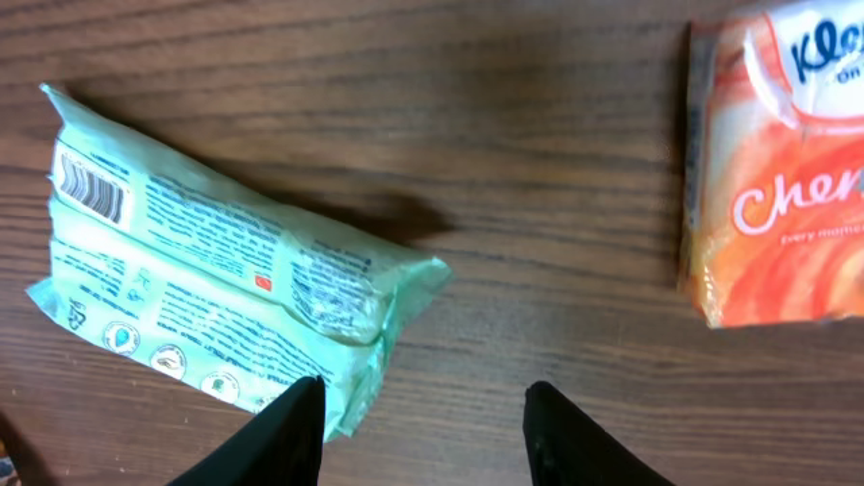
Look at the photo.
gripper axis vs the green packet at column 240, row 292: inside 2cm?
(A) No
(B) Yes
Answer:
A
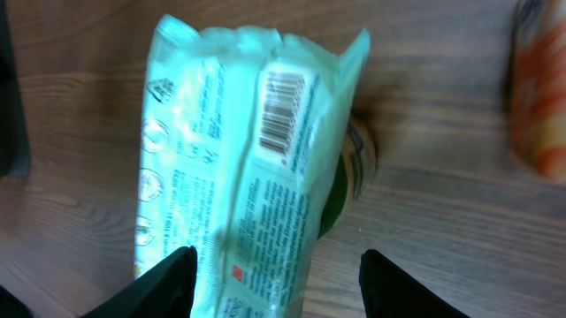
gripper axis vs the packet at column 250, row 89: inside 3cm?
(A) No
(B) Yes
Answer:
A
